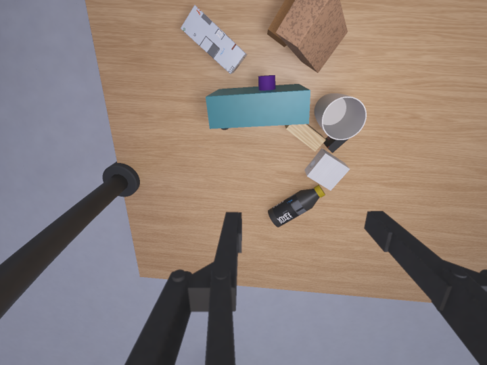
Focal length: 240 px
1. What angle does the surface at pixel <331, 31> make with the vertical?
29 degrees.
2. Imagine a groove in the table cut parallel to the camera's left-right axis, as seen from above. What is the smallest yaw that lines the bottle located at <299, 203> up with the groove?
38 degrees.
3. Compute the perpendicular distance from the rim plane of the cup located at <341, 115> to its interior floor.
96 millimeters.
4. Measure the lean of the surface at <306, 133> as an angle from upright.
90 degrees.
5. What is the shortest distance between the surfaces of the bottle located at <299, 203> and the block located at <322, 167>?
7 millimeters.
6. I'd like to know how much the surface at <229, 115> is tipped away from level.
0 degrees.
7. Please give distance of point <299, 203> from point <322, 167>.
99 millimeters.
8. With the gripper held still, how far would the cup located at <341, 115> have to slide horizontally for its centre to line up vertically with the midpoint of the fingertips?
124 millimeters.
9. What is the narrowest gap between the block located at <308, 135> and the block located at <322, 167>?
22 millimeters.
